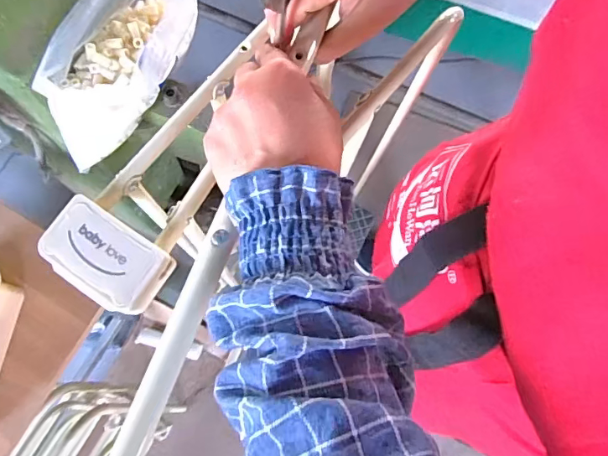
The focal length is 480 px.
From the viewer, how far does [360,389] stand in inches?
8.78

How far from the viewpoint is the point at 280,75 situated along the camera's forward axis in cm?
28.0

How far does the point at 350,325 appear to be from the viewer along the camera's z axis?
22.7cm

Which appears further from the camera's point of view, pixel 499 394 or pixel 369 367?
pixel 499 394

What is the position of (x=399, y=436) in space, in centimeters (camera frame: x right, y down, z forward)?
(3.9, 8.7, 21.3)

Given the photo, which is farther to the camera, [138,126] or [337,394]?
[138,126]

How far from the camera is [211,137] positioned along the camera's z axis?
0.299 meters

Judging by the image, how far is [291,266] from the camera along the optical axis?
24.5cm

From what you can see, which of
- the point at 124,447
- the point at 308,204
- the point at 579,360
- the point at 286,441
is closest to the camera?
the point at 579,360

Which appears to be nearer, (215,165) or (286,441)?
(286,441)

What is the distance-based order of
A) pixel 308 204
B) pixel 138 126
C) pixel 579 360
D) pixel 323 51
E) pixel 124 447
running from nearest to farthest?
pixel 579 360 < pixel 308 204 < pixel 124 447 < pixel 323 51 < pixel 138 126

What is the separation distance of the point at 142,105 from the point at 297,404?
0.393 meters

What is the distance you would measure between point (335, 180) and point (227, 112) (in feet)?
0.276

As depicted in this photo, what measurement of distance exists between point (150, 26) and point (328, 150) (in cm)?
37.0

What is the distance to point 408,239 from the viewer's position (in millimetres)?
444

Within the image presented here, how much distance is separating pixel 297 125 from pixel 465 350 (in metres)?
0.212

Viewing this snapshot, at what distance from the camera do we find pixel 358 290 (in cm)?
23.6

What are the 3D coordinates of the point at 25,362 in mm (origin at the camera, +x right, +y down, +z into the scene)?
(-322, 155, 536)

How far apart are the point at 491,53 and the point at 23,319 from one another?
1.005m

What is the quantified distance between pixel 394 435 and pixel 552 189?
11.7cm

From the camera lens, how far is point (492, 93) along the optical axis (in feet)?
4.044

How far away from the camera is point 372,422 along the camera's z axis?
0.701ft

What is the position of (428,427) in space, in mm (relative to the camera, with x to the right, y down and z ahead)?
(134, 219, 565)
